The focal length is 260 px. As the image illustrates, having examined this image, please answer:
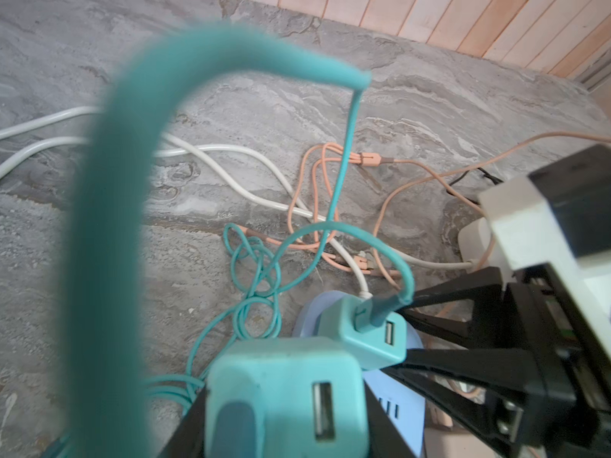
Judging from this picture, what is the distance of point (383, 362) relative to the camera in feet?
0.473

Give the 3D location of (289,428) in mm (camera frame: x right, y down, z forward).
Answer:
(-4, 45, 61)

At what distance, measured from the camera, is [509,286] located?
172 mm

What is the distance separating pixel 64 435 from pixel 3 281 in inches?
4.13

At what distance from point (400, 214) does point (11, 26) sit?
0.441m

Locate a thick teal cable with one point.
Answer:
(102, 237)

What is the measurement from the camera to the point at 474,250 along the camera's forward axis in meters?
0.278

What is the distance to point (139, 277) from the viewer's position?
18.6cm

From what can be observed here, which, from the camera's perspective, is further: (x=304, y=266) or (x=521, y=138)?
(x=521, y=138)

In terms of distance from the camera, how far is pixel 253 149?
0.269 m

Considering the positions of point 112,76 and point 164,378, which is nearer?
point 164,378

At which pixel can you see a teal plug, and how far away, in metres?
(261,368), 0.063 metres

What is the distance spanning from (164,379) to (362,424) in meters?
0.153

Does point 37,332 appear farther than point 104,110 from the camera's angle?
No

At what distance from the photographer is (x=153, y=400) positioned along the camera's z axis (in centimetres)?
15.9

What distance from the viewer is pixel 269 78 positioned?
0.321 metres

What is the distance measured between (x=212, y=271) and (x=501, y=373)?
18.9 cm

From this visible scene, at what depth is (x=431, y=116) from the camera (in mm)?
391

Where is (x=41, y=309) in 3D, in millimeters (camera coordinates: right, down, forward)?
(-179, 51, 158)
